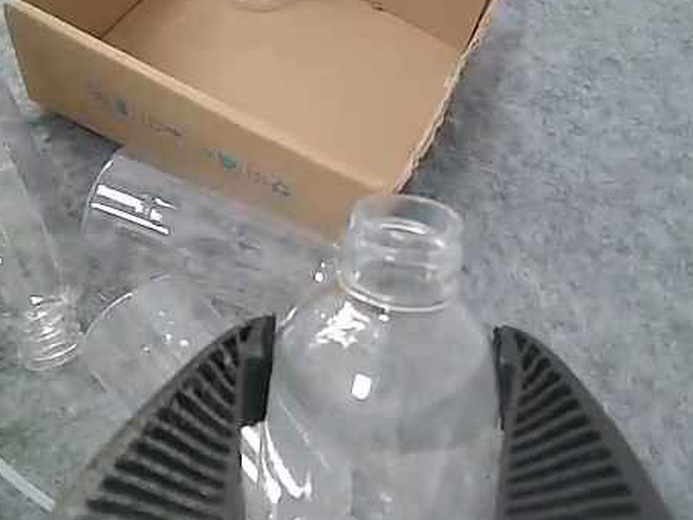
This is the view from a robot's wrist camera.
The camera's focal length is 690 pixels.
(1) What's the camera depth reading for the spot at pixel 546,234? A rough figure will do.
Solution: About 31 centimetres.
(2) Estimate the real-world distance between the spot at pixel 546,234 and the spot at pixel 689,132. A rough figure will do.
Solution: Just about 12 centimetres.
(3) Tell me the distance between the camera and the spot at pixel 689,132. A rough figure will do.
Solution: Its depth is about 36 centimetres.
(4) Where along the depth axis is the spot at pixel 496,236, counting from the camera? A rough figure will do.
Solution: It's roughly 30 centimetres from the lens.
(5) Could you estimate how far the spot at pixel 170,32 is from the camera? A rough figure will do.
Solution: I'd say 34 centimetres.
